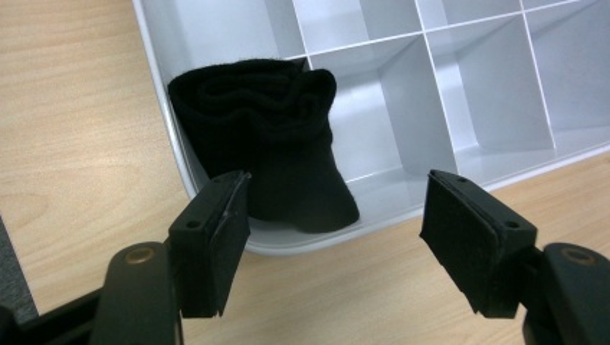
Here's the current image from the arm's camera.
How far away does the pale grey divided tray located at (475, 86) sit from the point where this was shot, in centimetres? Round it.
Close to 21 cm.
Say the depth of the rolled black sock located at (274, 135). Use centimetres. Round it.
About 12 cm.
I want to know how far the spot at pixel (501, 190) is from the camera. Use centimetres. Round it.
23 cm from the camera.
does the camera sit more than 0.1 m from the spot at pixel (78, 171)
yes
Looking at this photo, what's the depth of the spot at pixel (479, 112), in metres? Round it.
The depth is 0.22 m.
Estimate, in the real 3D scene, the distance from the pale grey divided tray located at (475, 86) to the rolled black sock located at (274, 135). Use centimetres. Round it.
Best guess: 17 cm.
